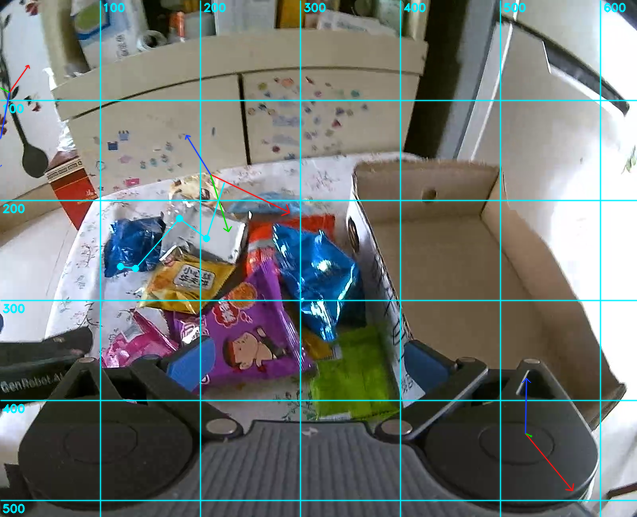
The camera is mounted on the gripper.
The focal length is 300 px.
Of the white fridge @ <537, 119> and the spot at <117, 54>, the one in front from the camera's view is the spot at <117, 54>.
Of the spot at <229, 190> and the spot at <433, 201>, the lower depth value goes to the spot at <433, 201>.
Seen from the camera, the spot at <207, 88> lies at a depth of 319 mm.
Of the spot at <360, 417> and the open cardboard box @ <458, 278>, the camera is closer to the spot at <360, 417>.
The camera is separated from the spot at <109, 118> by 300 mm.
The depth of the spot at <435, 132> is 475 mm.
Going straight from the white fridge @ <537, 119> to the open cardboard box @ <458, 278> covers 336 mm.
